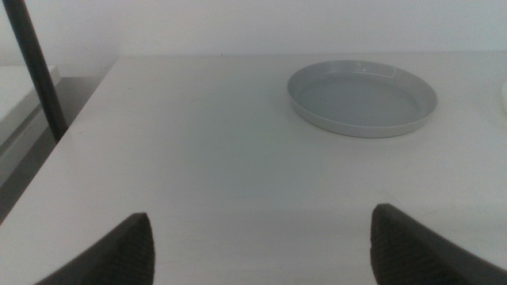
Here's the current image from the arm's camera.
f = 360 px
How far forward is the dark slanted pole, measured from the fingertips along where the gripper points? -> 303 mm.
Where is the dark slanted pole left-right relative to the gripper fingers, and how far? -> 244 mm to the left.
